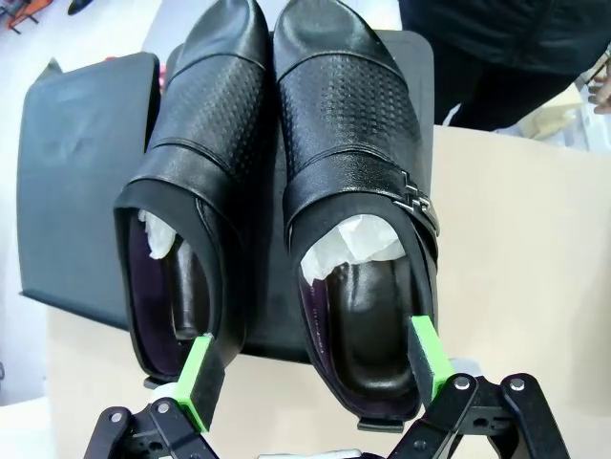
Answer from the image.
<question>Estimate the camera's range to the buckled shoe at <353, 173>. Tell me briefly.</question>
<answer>152 mm from the camera.</answer>
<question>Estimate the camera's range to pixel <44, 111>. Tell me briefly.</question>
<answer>285 mm from the camera.</answer>
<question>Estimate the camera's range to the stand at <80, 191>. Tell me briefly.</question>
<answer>282 mm from the camera.</answer>
